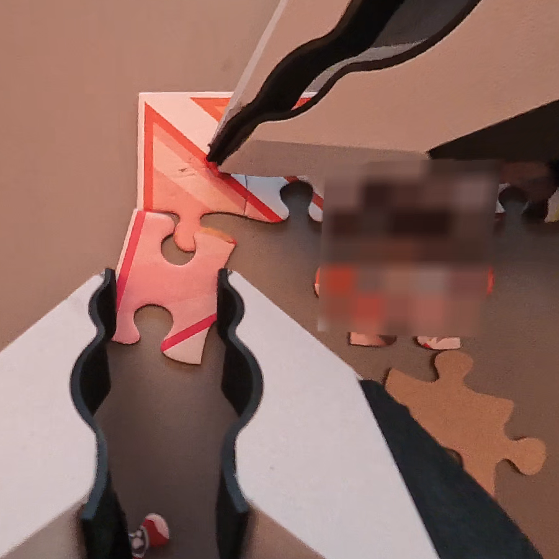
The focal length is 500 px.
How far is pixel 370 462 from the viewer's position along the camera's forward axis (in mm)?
79

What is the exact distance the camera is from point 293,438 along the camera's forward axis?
8.1cm

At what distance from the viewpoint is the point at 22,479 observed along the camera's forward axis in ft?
0.212

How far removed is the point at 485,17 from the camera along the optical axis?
0.103 meters

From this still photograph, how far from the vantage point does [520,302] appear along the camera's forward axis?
17.3cm

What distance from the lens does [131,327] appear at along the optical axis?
147mm

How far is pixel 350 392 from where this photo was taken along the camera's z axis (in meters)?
0.094

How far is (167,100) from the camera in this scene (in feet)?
0.521
